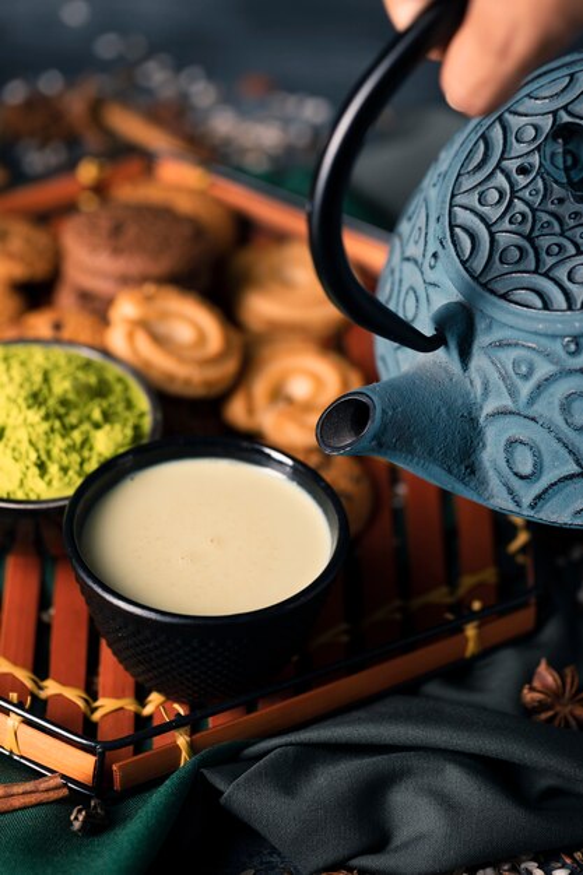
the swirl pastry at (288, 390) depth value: 67 centimetres
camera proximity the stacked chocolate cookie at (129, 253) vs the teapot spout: the teapot spout
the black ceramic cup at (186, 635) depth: 52 centimetres
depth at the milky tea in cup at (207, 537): 55 centimetres
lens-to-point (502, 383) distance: 51 centimetres
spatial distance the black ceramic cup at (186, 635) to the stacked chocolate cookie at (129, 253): 20 centimetres
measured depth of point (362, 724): 54 centimetres
